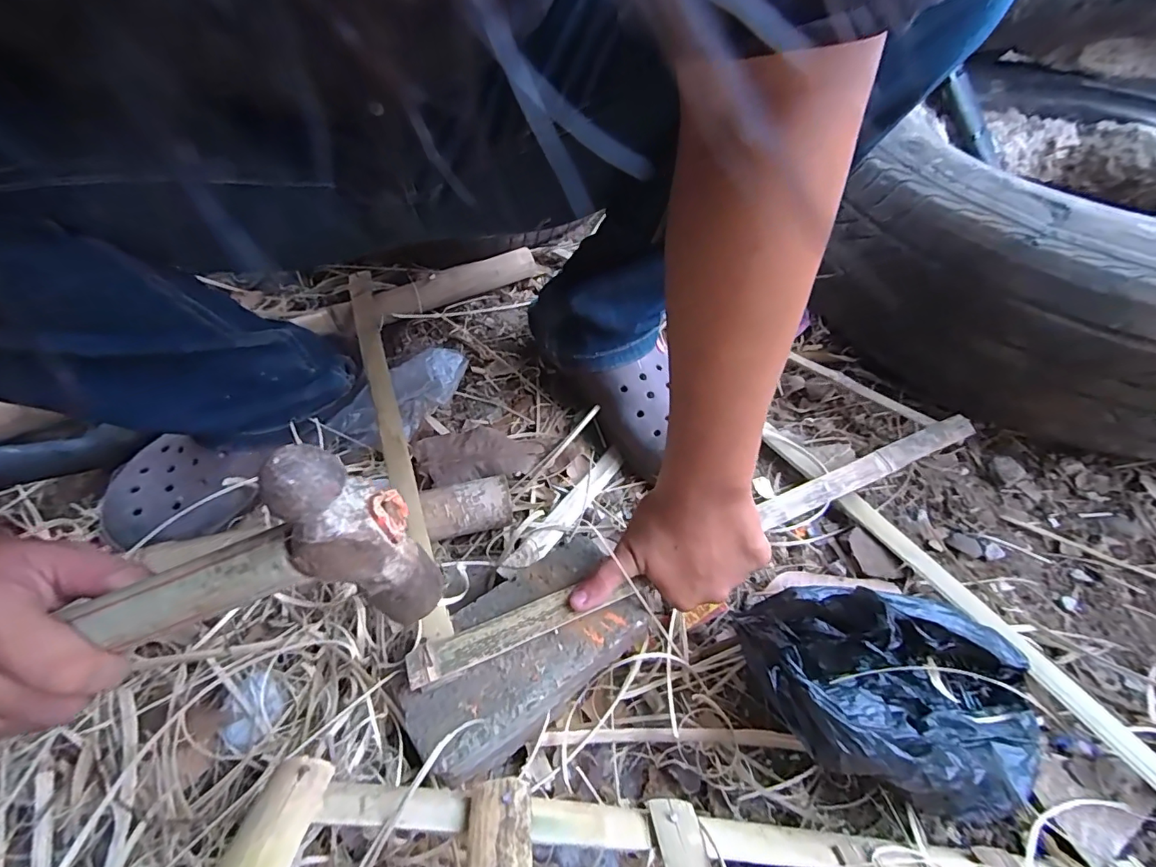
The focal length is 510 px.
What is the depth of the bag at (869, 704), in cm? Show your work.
Edges: (733, 619), (1041, 757)
Actual size ≈ 21.9 cm
Apparent size = sqrt((1041 - 733)^2 + (757 - 619)^2) = 338 px
Distance from the camera = focal length * actual size / apparent size = 510 * 21.9 / 338 = 33.0 cm
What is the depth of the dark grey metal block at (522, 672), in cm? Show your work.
Edges: (404, 730), (605, 554)
Actual size ≈ 18.9 cm
Apparent size = sqrt((605 - 404)^2 + (730 - 554)^2) = 267 px
Distance from the camera = focal length * actual size / apparent size = 510 * 18.9 / 267 = 36.1 cm
